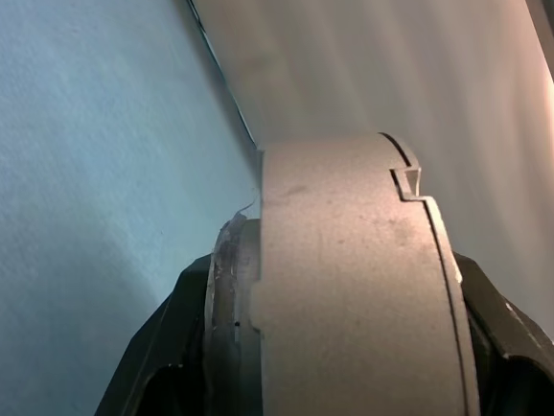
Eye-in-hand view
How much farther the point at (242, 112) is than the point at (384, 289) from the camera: 0.606m.
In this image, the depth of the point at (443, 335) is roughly 0.061m.
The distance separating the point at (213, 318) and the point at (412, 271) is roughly 0.036m.
